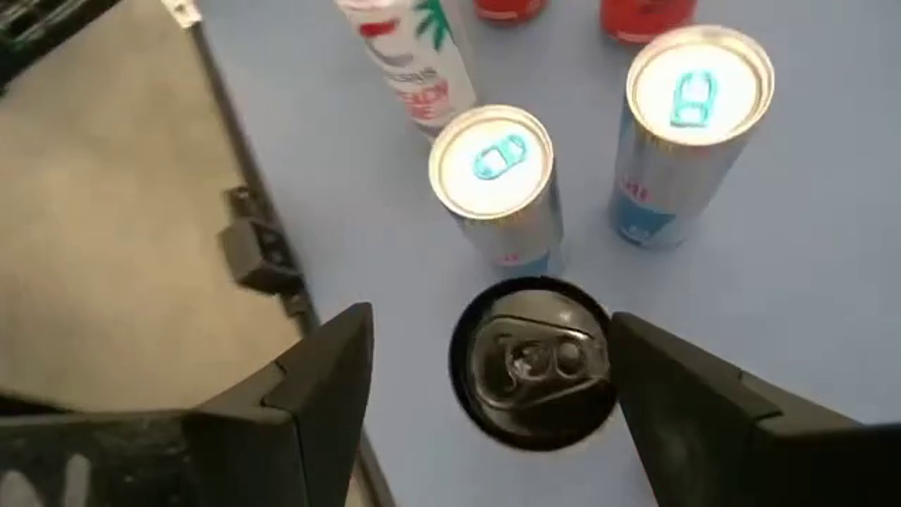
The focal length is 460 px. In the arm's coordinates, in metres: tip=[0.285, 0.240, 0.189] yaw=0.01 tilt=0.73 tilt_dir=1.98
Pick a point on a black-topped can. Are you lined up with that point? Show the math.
Black-topped can: at (535, 362)
Where the gripper would land, going straight down: (525, 348)
Offset right in the picture ≈ 0.003 m
Offset up in the picture ≈ -0.004 m
Picture right, in the arm's axes = (cos(yaw), sin(yaw)) = (cos(0.01), sin(0.01)) = (1.000, 0.010)
Picture up, in the arm's axes = (-sin(yaw), cos(yaw)) = (-0.010, 1.000)
Move = offset right · picture right + offset up · picture up = 0.003 · (1.000, 0.010) + (-0.004) · (-0.010, 1.000) = (0.003, -0.004) m
Goal = tip + move = (0.285, 0.240) + (0.003, -0.004) = (0.288, 0.236) m
Distance to move = √(0.003² + (-0.004)²) = 0.005 m
Lined up (within 0.02 m)? 0.005 < 0.02, so yes
